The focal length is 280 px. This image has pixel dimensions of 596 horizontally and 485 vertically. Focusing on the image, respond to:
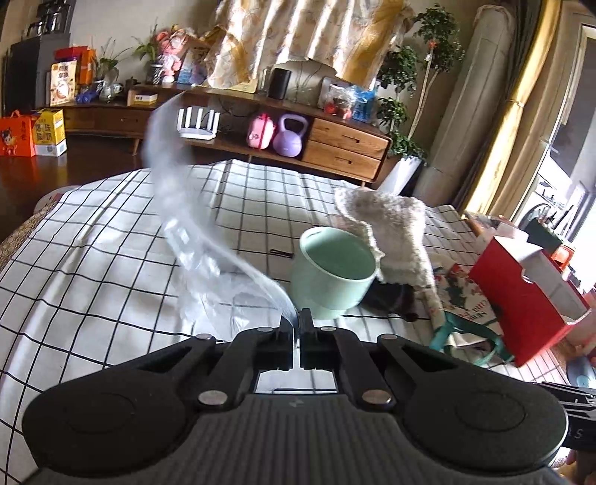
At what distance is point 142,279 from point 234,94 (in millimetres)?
1547

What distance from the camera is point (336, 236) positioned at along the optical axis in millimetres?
311

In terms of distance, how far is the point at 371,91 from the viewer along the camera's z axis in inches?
63.93

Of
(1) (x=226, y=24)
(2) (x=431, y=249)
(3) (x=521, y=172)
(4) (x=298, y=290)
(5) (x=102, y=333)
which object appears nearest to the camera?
(5) (x=102, y=333)

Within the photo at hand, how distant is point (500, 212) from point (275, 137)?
5.175 feet

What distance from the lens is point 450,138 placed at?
1556 mm

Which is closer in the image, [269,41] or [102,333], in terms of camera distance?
[102,333]

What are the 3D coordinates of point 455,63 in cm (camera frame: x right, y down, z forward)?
(109.4, -125.7, 135.1)

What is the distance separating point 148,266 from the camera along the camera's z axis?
284mm

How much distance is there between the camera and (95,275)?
247 millimetres

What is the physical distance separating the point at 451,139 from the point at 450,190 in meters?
0.360

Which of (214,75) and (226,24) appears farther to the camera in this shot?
(214,75)

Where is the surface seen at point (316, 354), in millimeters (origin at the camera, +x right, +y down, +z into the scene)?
(8, 38, 94)

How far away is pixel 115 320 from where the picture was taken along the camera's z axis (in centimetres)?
21.8

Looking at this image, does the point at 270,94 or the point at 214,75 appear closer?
the point at 214,75

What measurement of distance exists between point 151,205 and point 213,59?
1.492 metres

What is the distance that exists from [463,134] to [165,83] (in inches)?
76.98

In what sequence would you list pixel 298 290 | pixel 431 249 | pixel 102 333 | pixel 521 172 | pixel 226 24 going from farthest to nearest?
pixel 521 172, pixel 226 24, pixel 431 249, pixel 298 290, pixel 102 333

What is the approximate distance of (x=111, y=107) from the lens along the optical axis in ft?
4.150

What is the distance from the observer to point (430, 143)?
5.700 feet

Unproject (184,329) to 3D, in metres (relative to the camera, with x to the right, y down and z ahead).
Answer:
(-0.103, 0.076, 0.239)

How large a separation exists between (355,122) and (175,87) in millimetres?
1149

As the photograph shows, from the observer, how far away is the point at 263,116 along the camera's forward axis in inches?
59.54
